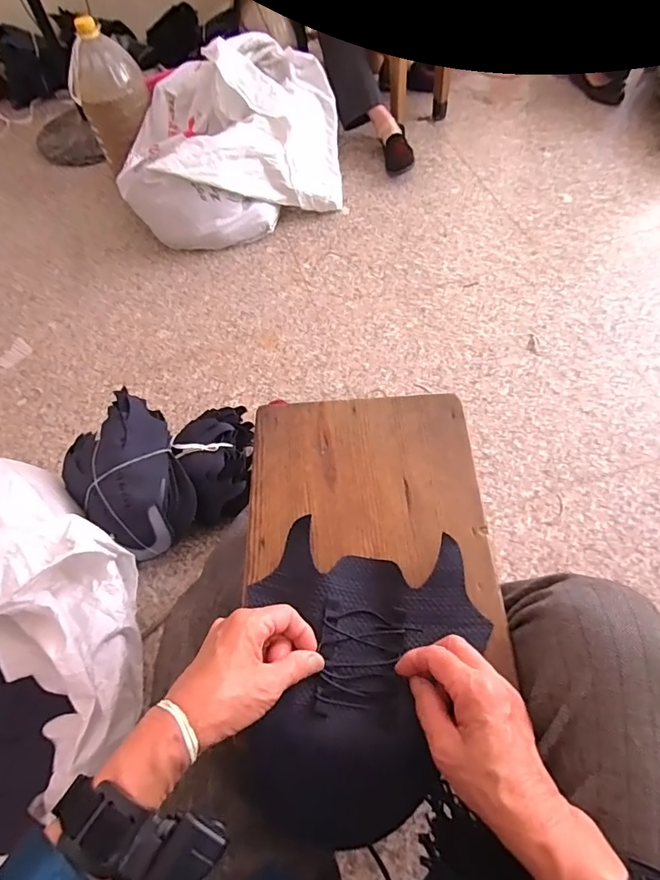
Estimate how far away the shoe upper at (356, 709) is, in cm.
41.9
